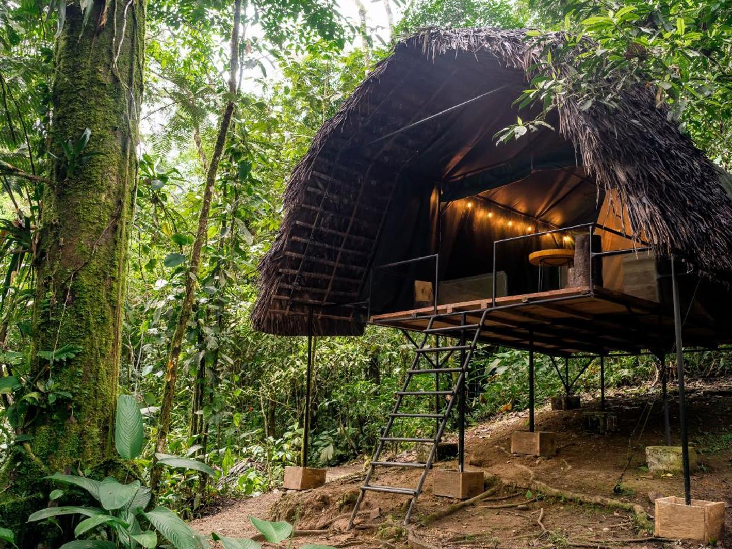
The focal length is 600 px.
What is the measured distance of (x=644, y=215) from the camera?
4.07 m

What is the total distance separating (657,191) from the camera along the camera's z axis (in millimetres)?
4288

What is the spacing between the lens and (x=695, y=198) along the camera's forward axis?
185 inches

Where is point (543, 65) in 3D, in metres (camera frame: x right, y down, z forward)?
(1.29, -1.51, 4.29)

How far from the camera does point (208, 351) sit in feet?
17.8

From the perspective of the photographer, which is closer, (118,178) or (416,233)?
(118,178)

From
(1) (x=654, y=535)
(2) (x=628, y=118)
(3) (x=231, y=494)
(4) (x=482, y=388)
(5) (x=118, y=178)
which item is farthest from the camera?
(4) (x=482, y=388)

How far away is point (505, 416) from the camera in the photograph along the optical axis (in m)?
8.95

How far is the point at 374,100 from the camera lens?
5.77 meters

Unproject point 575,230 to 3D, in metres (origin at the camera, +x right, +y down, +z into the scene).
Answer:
(2.02, -0.43, 5.74)

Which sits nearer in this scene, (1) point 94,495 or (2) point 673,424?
(1) point 94,495

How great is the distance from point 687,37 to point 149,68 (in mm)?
3452

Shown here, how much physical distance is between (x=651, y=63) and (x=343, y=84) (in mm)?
5219

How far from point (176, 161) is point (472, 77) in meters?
7.51

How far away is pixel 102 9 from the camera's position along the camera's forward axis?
253cm

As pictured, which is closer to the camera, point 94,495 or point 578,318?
point 94,495

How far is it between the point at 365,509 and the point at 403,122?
3.73 metres

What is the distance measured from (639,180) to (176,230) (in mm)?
3149

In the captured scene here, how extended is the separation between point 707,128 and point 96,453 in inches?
285

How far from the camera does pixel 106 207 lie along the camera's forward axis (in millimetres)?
2496

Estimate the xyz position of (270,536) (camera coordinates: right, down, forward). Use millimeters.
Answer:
(-342, 936, 2188)

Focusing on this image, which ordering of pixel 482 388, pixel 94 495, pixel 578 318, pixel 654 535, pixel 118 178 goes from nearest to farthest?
pixel 94 495 < pixel 118 178 < pixel 654 535 < pixel 578 318 < pixel 482 388

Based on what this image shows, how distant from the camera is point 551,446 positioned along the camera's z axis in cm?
615
